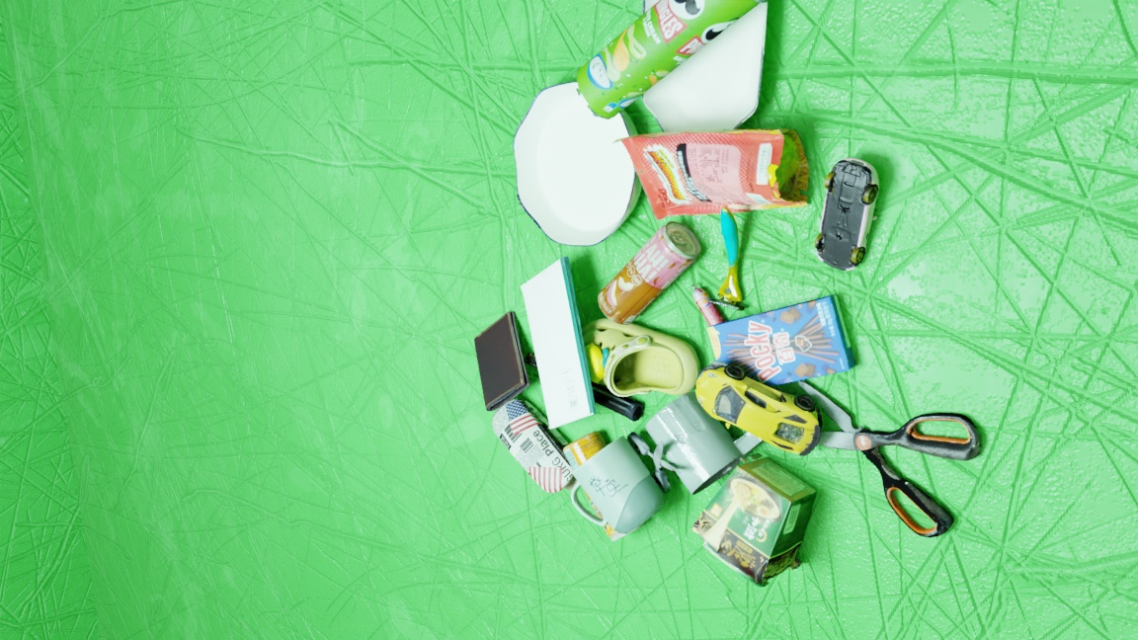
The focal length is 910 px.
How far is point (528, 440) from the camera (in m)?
1.27
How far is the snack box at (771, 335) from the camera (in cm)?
103.7
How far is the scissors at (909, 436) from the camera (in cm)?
100.2
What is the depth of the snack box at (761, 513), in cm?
107.3
